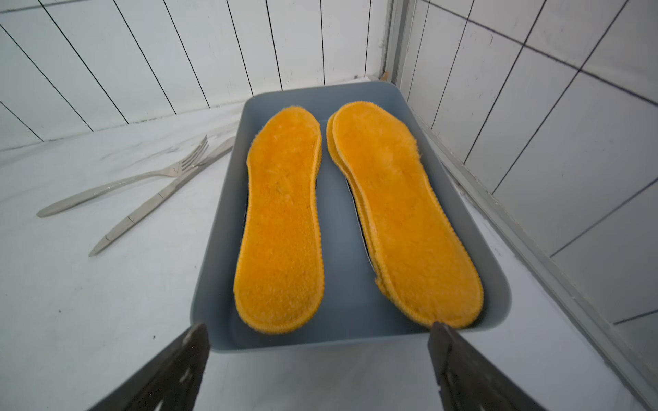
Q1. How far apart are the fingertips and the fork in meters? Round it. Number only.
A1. 0.27

